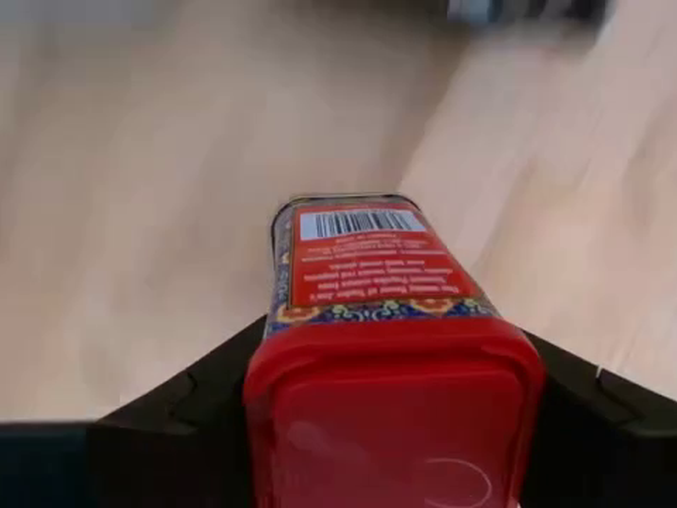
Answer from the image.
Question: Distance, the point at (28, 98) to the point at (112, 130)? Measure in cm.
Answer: 2.8

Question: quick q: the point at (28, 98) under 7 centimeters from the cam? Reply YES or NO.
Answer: NO

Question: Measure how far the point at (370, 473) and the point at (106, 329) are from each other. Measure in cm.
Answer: 13.7

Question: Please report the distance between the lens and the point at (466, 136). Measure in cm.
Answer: 18.6

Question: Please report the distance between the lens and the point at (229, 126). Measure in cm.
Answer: 16.8

